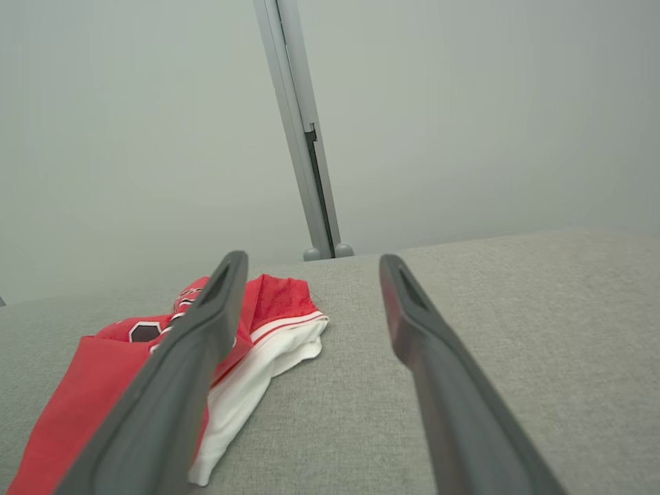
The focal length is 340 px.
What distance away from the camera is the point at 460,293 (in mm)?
316

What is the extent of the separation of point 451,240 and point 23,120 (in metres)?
0.926

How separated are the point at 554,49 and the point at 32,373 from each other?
0.814 meters

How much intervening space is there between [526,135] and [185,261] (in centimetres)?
74.8

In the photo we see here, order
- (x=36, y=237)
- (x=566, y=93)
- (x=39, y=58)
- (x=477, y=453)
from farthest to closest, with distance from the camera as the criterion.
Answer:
(x=36, y=237)
(x=39, y=58)
(x=566, y=93)
(x=477, y=453)

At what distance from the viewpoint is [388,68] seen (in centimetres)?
55.8

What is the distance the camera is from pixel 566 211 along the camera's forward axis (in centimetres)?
64.0

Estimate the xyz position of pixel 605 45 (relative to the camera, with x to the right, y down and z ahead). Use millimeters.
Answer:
(427, -313, 509)

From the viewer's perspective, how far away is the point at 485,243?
40.7 cm

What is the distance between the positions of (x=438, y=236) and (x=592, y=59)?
1.237 ft

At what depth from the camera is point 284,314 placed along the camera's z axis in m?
0.293

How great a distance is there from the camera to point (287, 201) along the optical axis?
2.253ft

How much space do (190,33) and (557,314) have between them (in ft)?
2.178

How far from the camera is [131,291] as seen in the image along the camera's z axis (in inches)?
18.48

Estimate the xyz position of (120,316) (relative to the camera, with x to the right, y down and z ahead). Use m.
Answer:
(-0.254, 0.084, 0.395)

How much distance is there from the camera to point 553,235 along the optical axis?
0.396 m

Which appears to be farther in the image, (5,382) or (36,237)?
(36,237)

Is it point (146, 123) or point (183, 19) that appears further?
point (146, 123)

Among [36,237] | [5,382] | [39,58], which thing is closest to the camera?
[5,382]

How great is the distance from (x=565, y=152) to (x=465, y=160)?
0.558ft

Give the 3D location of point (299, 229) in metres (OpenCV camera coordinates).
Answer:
(-0.065, -0.039, 0.715)

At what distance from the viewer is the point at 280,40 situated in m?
0.555

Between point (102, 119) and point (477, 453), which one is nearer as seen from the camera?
point (477, 453)
